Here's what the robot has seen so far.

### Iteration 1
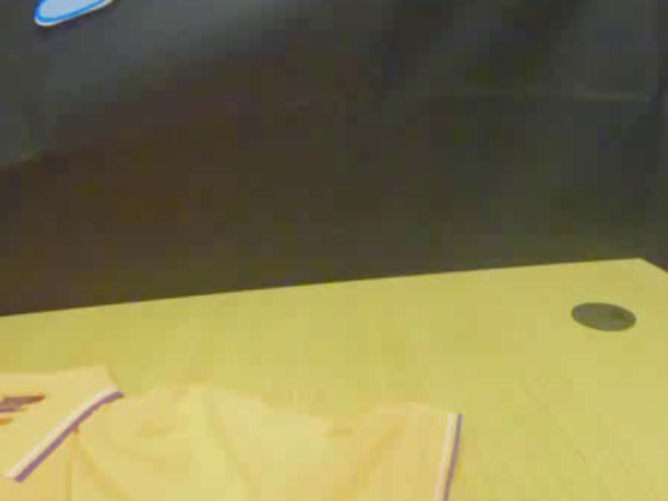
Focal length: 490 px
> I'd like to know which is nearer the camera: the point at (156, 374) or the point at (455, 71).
the point at (156, 374)

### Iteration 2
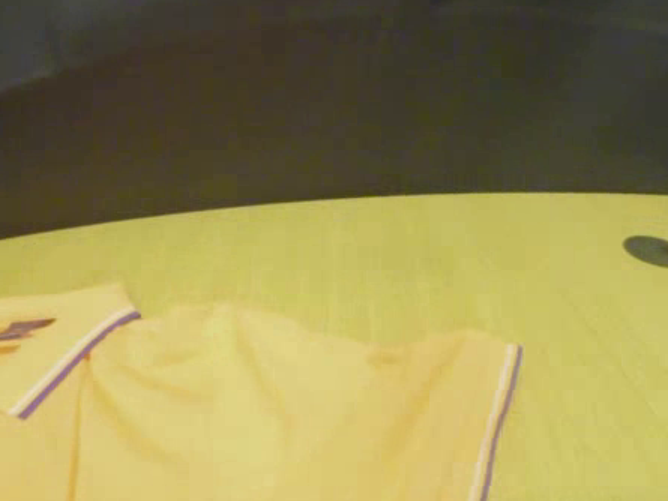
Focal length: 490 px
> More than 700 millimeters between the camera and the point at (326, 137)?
no

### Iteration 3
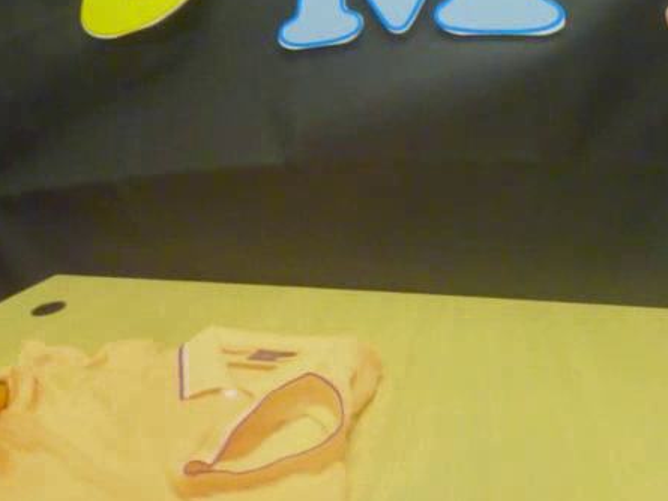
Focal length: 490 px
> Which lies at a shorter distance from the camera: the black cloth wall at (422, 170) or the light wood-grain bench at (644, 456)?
the light wood-grain bench
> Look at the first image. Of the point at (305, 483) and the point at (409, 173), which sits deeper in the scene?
the point at (409, 173)
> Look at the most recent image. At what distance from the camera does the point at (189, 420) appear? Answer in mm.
328 millimeters
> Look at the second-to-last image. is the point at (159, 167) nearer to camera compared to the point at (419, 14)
no
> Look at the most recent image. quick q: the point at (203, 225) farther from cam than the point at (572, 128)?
yes
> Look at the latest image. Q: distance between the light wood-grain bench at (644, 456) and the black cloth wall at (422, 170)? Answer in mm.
417 millimeters
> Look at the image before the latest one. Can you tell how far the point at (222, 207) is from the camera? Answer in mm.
461 millimeters
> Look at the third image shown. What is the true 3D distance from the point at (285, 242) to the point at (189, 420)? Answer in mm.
345 millimeters
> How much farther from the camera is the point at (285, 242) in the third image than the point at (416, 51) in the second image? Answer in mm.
252 millimeters
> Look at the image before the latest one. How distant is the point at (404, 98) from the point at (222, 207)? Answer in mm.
205 millimeters
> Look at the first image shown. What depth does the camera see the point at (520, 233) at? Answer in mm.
467 millimeters
